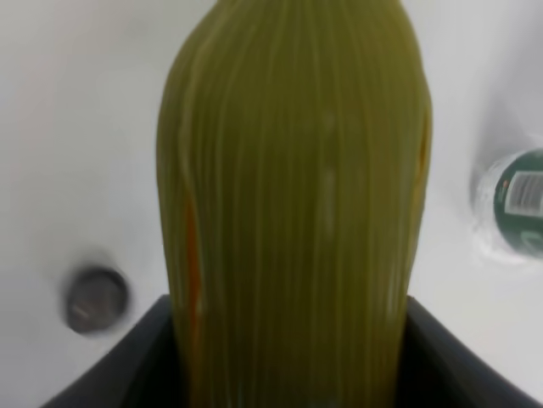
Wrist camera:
- Pick the farther one: the husk or the small dark cap.
= small dark cap
- Let's figure out how wide the small dark cap is. I need it in cm. No need to be exact. Just the number.
= 3
- I need the actual distance from the small dark cap at (95,297) to the husk at (296,186), not the on-screen one. I need it in cm. No need to be exact. Just the number.
= 22
